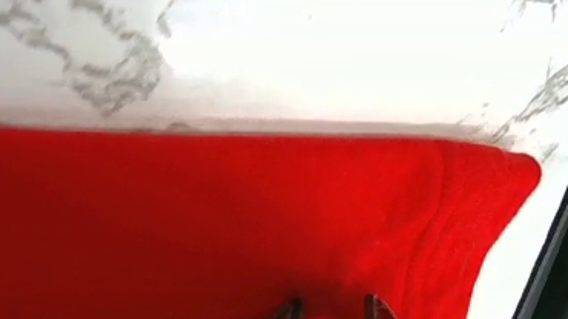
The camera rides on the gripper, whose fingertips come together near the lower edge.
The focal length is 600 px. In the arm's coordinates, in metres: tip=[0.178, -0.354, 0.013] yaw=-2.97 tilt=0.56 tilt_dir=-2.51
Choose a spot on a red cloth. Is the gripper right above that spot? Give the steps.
Red cloth: at (25, 270)
Spot straight below the gripper: (329, 313)
Offset right in the image ~ -0.059 m
Offset up in the image ~ 0.040 m
Image right, in the arm's axes = (cos(yaw), sin(yaw)) = (cos(-2.97), sin(-2.97)) = (-0.985, -0.171)
Image up, in the arm's axes = (-sin(yaw), cos(yaw)) = (0.171, -0.985)
Move = offset right * image right + offset up * image up = -0.059 * (-0.985, -0.171) + 0.040 * (0.171, -0.985) = (0.065, -0.029) m
Target = tip + move = (0.178, -0.354) + (0.065, -0.029) = (0.243, -0.383) m
Length of the move = sqrt(0.065**2 + (-0.029)**2) = 0.071 m
Lined up (within 0.02 m)? 0.071 >= 0.02, so no
